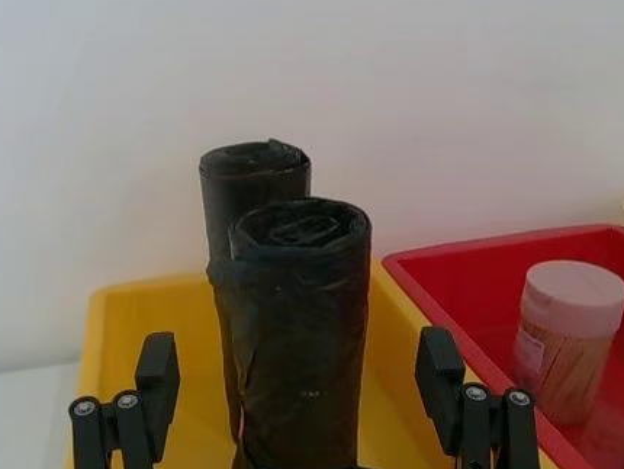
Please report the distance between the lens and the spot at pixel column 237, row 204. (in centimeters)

24.8

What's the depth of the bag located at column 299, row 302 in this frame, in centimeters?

17.1

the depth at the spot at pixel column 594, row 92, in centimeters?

41.8

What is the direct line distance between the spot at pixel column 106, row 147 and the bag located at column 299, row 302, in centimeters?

21.8

